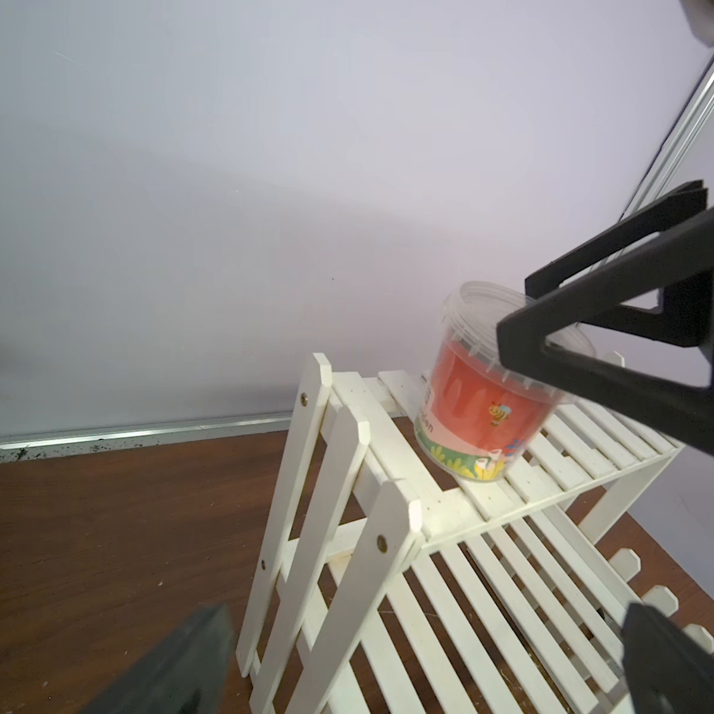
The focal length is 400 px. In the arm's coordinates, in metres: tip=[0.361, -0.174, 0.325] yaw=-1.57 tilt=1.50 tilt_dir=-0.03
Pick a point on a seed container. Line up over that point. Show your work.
Seed container: pixel (485, 396)
Where the gripper would land: below the image
Gap right in the image: about 0.021 m
Gap up in the image: about 0.071 m
Image right, in the arm's axes = (cos(yaw), sin(yaw)) = (cos(-1.57), sin(-1.57)) = (0.001, -1.000)
Image up, in the arm's axes = (-sin(yaw), cos(yaw)) = (1.000, 0.001)
Move = gap right * image right + gap up * image up = 0.021 * (0.001, -1.000) + 0.071 * (1.000, 0.001) = (0.071, -0.021) m
New position = tip + move = (0.361, -0.174) + (0.071, -0.021) = (0.432, -0.195) m
Distance to move = sqrt(0.071^2 + (-0.021)^2) = 0.074 m
Already lined up (within 0.02 m)? 0.074 >= 0.02, so no
